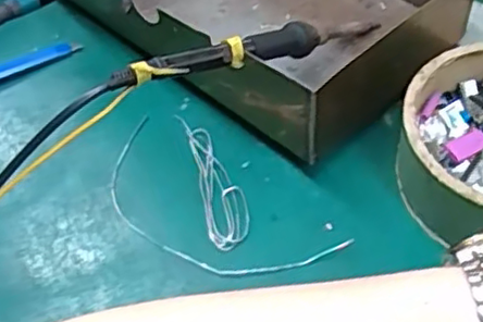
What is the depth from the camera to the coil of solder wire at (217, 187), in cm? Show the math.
Opposite edges: (140, 121), (324, 257)
Actual size parallel to the image plane: about 13.3 cm
Apparent size = sqrt((324 - 140)^2 + (257 - 121)^2) = 229 px
Focal length: about 700 px
Distance from the camera = focal length * actual size / apparent size = 700 * 13.3 / 229 = 40.7 cm
